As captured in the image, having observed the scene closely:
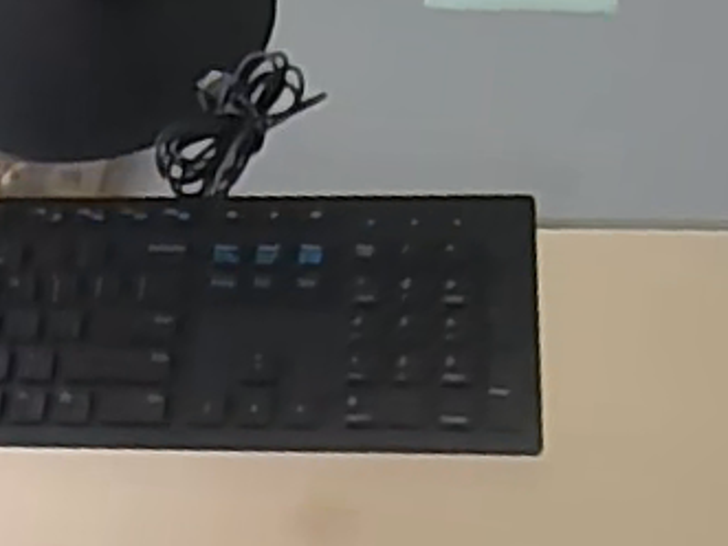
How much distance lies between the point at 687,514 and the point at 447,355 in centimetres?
43.4

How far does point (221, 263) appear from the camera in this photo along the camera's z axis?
55.6cm

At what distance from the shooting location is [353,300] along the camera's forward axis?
0.541 meters

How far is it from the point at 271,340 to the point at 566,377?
0.387 m

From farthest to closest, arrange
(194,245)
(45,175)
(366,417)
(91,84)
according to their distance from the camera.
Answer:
(45,175), (91,84), (194,245), (366,417)

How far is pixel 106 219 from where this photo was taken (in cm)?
57.9

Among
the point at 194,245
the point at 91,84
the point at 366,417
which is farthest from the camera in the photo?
the point at 91,84

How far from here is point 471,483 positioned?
2.934ft

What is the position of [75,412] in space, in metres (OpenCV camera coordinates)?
(-0.120, 0.058, 0.523)

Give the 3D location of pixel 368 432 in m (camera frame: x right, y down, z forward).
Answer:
(0.002, 0.064, 0.510)

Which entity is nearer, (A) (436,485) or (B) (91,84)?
(B) (91,84)

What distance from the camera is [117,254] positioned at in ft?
1.855

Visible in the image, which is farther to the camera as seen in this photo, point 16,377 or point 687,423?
point 687,423

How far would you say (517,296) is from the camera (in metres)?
0.542

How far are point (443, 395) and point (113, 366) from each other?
13.9cm

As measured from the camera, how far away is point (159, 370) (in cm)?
53.2

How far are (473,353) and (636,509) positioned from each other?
41.7 centimetres

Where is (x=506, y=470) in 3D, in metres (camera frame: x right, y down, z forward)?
(0.100, 0.138, 0.890)

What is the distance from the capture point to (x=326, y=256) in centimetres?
55.7

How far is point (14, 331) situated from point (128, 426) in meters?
0.072

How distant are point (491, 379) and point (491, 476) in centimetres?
39.3

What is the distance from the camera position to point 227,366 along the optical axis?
0.528 m

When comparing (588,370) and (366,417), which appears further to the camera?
(588,370)
